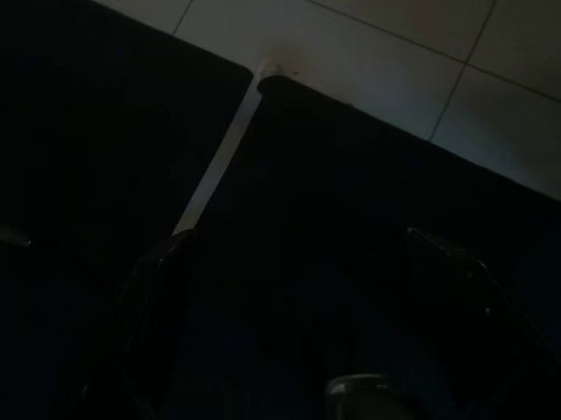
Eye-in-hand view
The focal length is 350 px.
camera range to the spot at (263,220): 65 cm
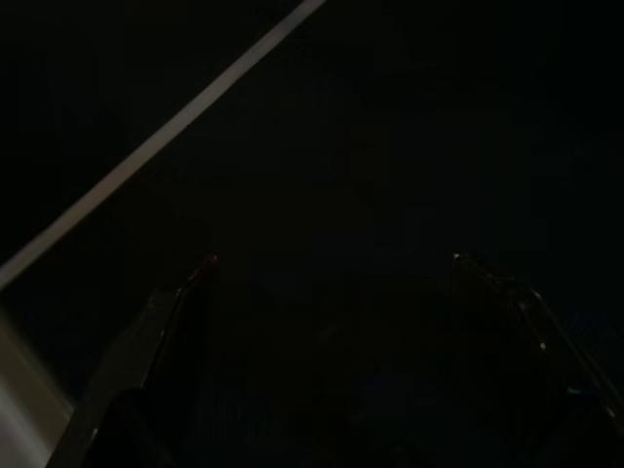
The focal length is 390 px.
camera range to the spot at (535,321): 8 cm
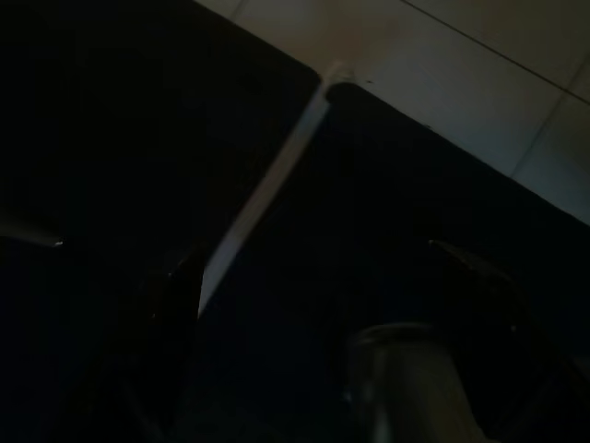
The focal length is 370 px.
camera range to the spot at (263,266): 63 cm
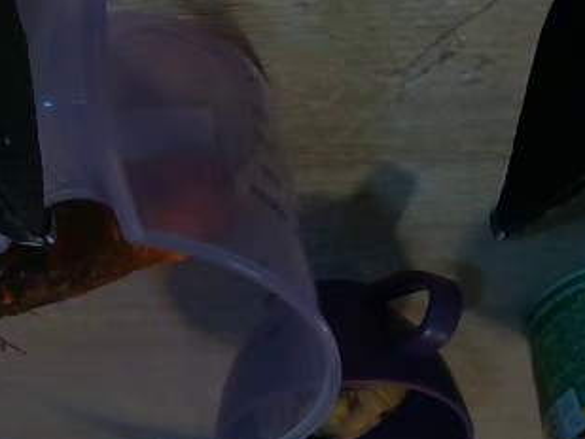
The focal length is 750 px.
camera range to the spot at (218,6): 22 cm
